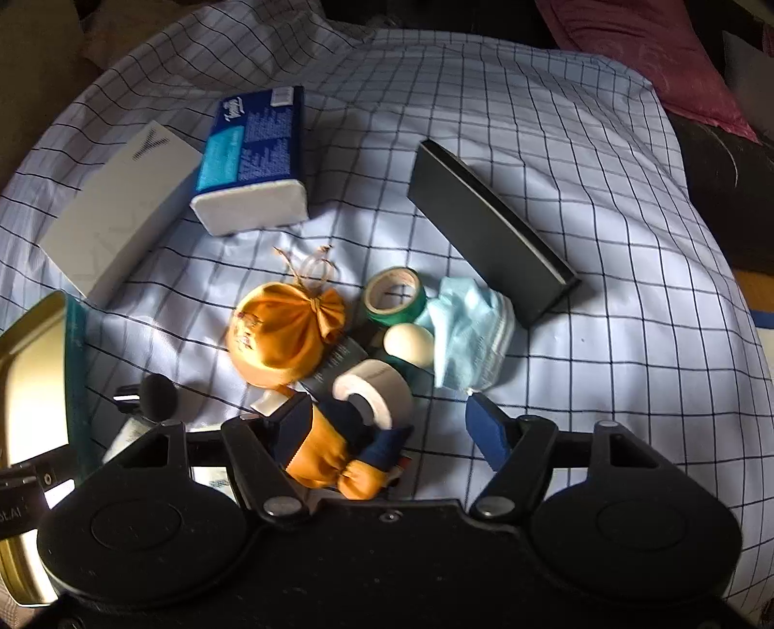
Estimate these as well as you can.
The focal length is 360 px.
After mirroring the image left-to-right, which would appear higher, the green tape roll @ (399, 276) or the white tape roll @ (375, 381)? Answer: the green tape roll
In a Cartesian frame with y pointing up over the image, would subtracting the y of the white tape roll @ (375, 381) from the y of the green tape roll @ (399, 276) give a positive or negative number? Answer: positive
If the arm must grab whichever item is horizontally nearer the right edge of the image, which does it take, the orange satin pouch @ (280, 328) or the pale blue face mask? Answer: the pale blue face mask
